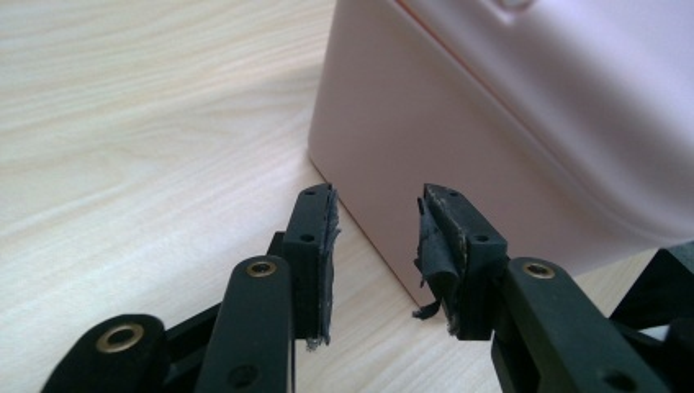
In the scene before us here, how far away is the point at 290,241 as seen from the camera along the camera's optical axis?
0.077 metres

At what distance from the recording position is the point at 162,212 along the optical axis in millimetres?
194

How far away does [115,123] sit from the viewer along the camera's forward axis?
21.4 cm

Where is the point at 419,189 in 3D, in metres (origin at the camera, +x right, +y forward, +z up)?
(0.032, 0.154, 0.003)

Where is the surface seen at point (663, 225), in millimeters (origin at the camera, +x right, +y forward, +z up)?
(81, 89, -8)

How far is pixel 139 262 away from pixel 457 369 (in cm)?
17.4

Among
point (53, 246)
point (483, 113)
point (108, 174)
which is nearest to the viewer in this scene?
point (483, 113)

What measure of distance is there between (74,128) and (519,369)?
24.8 cm

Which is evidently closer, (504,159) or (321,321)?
(321,321)

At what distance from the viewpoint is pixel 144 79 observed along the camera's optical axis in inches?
9.33

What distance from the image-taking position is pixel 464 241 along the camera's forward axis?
0.253 feet

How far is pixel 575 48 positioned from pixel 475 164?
4.8 centimetres

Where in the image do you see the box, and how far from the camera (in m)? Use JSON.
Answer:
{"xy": [508, 140], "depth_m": 0.110}

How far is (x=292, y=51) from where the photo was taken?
0.287 metres

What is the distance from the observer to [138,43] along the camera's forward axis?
0.252m

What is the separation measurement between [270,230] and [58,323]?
0.104 m

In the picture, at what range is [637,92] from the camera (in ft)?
0.271

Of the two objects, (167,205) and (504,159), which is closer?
(504,159)
